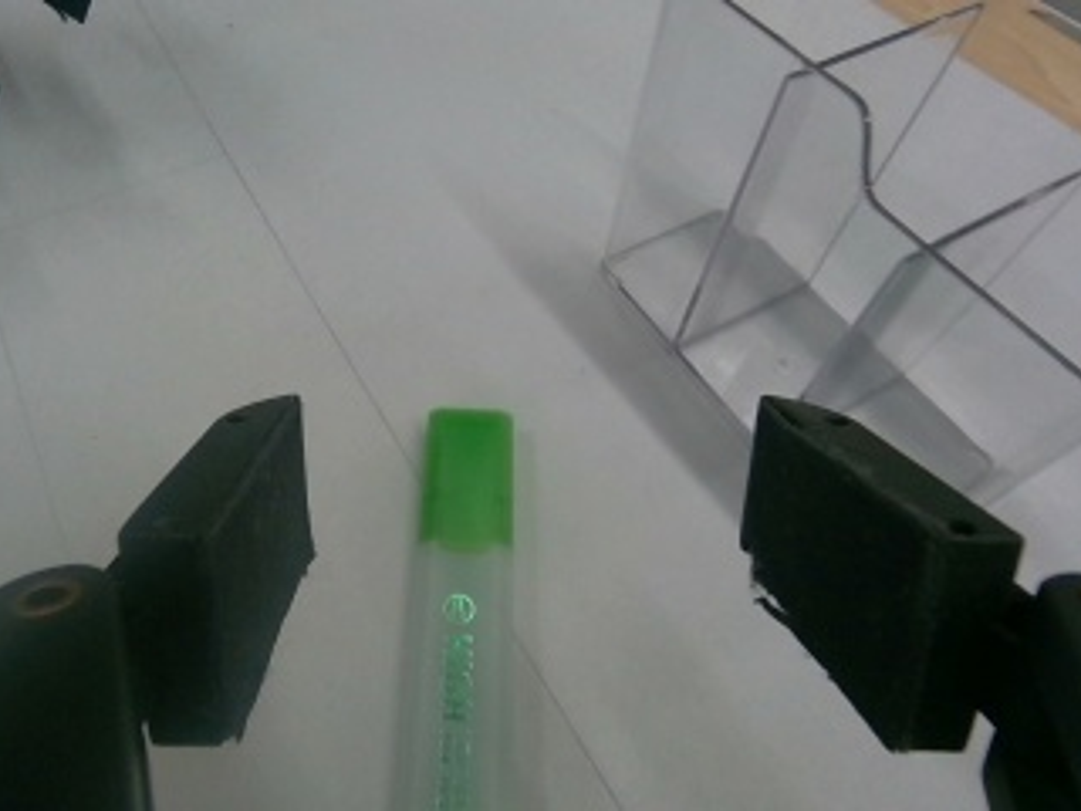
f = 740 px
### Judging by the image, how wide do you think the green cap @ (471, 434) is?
about 0.022 meters

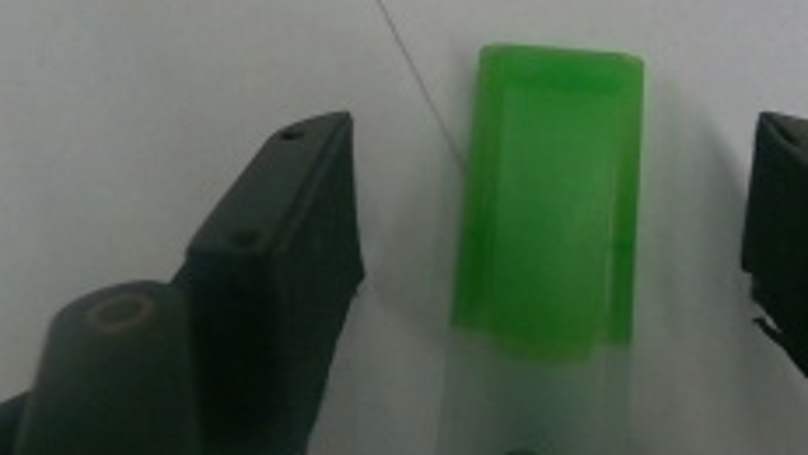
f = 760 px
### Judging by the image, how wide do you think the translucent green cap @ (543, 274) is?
about 0.022 meters

